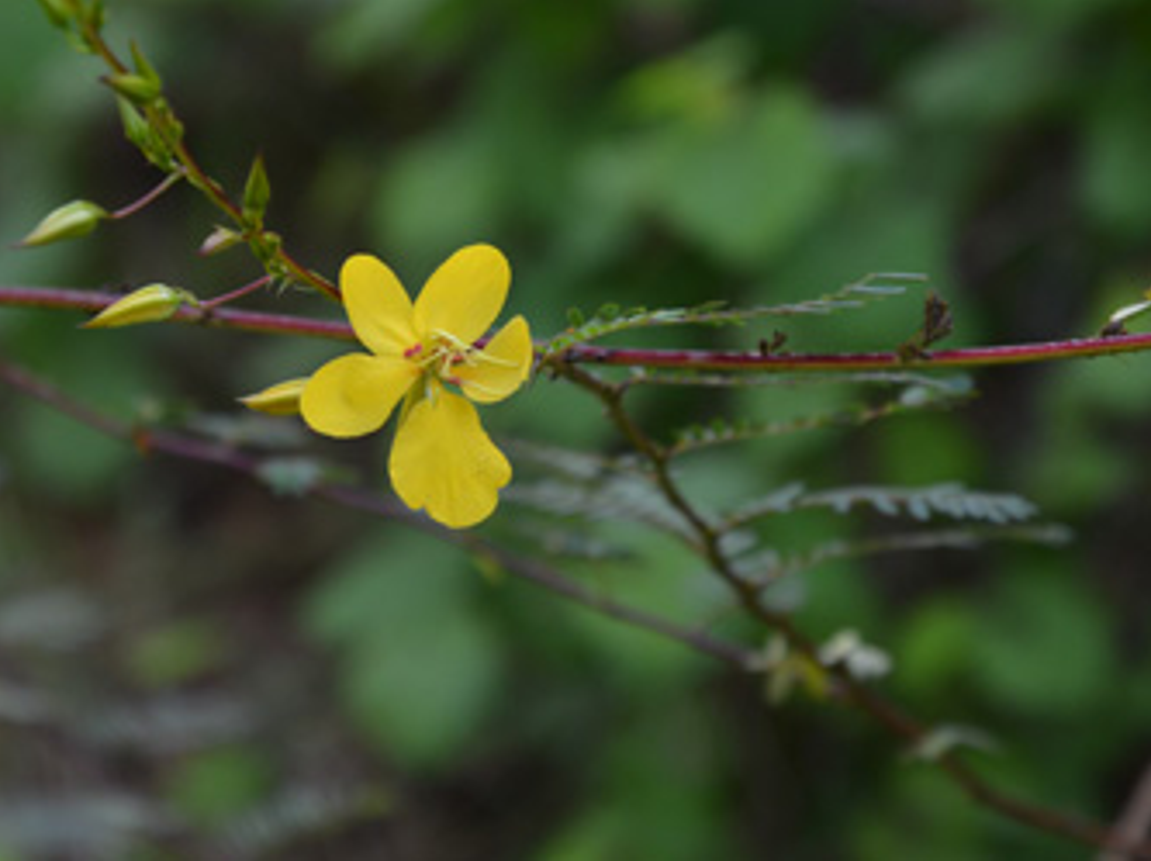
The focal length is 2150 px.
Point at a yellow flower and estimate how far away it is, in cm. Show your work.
Position in the image: (426, 378)
Edge pixels: (430, 278), (437, 520)
Size in the image = sqrt((437 - 430)^2 + (520 - 278)^2) = 242 px
Actual size ≈ 3.0 cm
Depth = focal length * actual size / size in the image = 2150 * 3.0 / 242 = 26.7 cm
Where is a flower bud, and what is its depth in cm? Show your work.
Position in the image: (143, 306)
Edge pixels: (84, 326), (191, 295)
Size in the image = sqrt((191 - 84)^2 + (326 - 295)^2) = 111 px
Actual size ≈ 1.3 cm
Depth = focal length * actual size / size in the image = 2150 * 1.3 / 111 = 25.2 cm
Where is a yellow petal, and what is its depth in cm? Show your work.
Position in the image: (447, 461)
Edge pixels: (423, 399), (471, 523)
Size in the image = sqrt((471 - 423)^2 + (523 - 399)^2) = 133 px
Actual size ≈ 1.7 cm
Depth = focal length * actual size / size in the image = 2150 * 1.7 / 133 = 27.5 cm
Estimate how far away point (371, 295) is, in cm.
26.5
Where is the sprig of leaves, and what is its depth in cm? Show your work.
Position in the image: (893, 503)
Edge pixels: (734, 510), (1035, 506)
Size in the image = sqrt((1035 - 734)^2 + (510 - 506)^2) = 301 px
Actual size ≈ 4.2 cm
Depth = focal length * actual size / size in the image = 2150 * 4.2 / 301 = 30.0 cm
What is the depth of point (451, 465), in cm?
26.6
